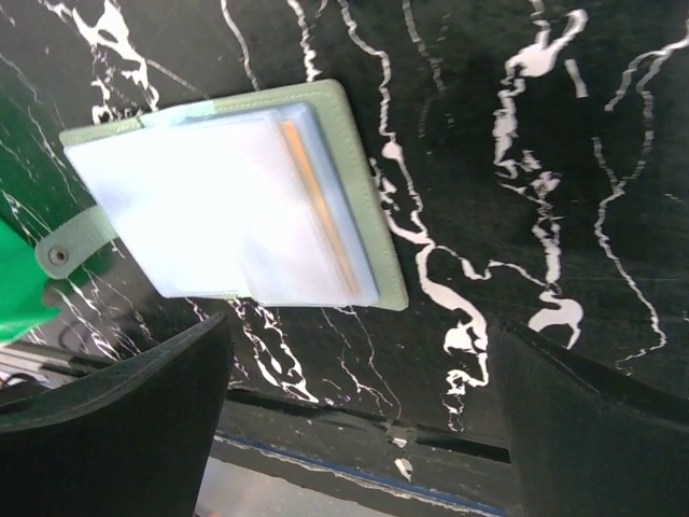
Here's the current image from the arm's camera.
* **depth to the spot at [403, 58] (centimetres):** 14.5
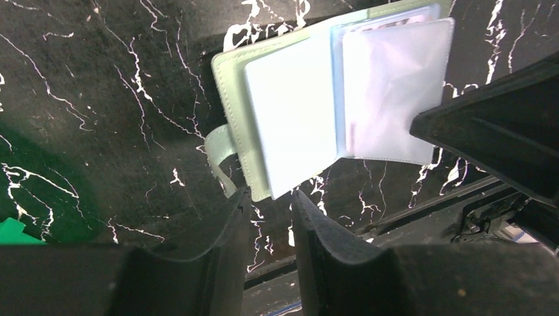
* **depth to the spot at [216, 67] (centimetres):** 15.0
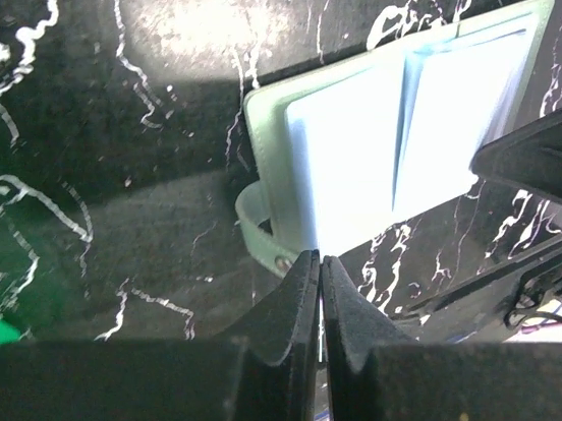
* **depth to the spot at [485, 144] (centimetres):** 23.0
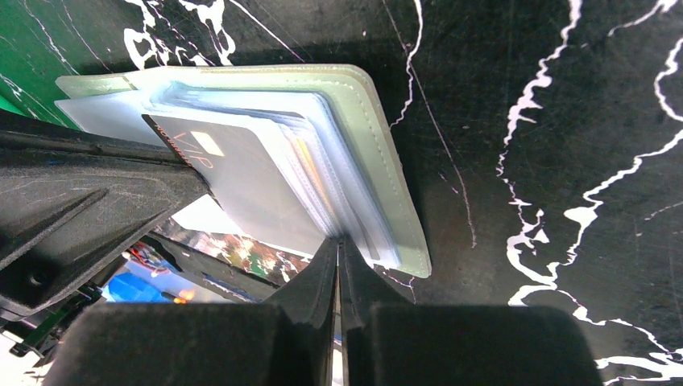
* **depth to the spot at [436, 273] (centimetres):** 15.3
